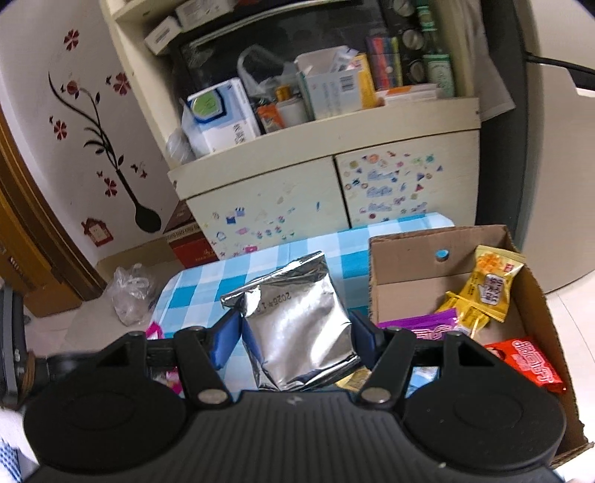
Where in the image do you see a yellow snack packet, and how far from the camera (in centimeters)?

<491, 286>, 25 centimetres

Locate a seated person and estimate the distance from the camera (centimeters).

not in view

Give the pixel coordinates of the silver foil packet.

<298, 327>

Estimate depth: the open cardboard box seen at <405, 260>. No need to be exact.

roughly 33 centimetres

